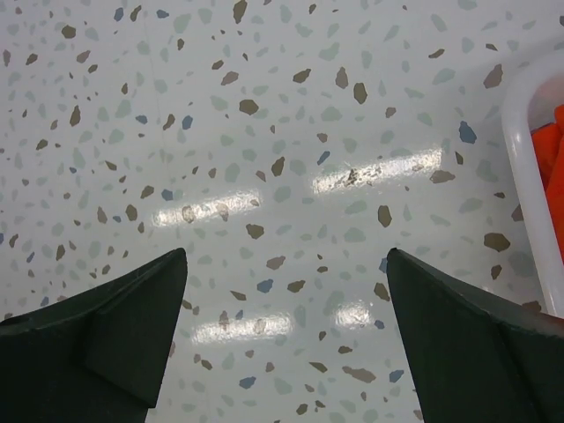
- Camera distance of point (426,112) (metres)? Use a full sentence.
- Point (426,112) appears at a camera distance of 0.316 metres.
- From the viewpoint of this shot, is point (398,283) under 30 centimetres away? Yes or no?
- Yes.
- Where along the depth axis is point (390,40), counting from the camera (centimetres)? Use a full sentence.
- The camera is separated from point (390,40) by 32.3 centimetres.
